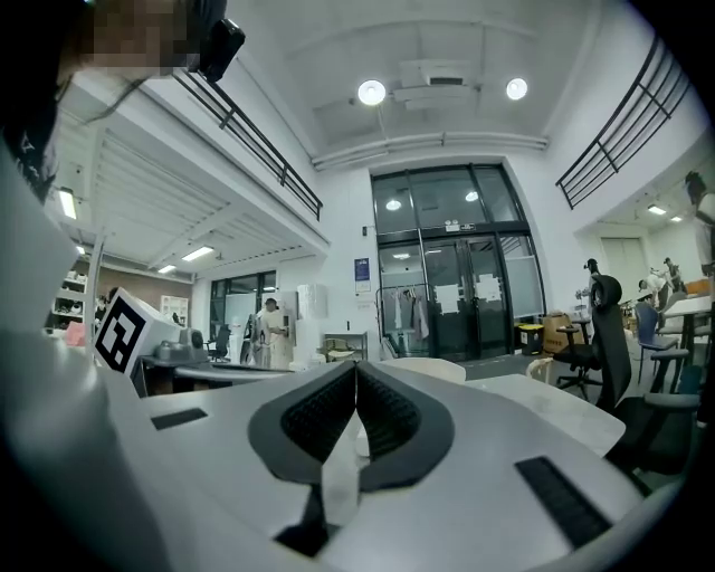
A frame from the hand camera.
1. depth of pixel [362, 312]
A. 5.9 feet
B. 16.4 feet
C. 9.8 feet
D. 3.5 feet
C.
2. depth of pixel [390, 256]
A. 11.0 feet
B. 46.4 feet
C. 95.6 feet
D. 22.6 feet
A.
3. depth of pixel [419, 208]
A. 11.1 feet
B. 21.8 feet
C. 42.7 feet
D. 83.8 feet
A.
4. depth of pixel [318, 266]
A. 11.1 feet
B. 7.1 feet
A.
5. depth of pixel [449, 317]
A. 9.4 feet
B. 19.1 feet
A.
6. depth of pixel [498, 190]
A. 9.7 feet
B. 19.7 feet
A.
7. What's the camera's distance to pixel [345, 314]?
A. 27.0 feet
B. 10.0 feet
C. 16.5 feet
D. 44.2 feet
B.
